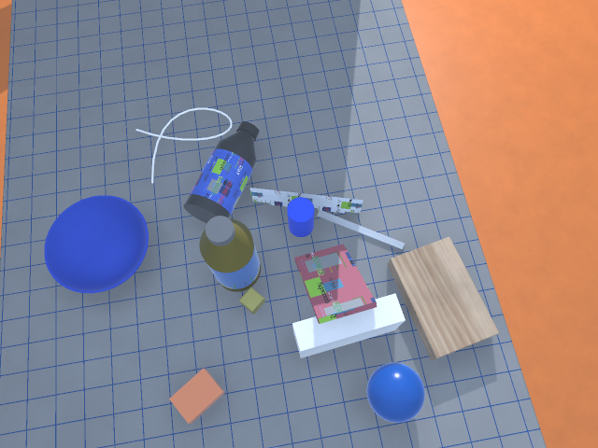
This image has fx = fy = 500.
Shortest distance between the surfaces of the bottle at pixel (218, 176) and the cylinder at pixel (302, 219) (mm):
72
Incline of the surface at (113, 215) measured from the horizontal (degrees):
49
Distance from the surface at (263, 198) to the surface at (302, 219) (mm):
81
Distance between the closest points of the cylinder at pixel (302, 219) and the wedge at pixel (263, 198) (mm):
8
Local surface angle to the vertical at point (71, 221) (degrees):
29
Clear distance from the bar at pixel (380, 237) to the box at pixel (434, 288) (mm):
11
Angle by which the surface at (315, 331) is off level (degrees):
0
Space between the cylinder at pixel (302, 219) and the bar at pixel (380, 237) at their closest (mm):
8
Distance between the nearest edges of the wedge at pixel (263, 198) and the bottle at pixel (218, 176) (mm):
13
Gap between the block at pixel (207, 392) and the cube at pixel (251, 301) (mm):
89
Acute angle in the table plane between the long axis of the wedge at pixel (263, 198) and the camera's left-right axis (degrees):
7
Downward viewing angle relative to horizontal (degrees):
69
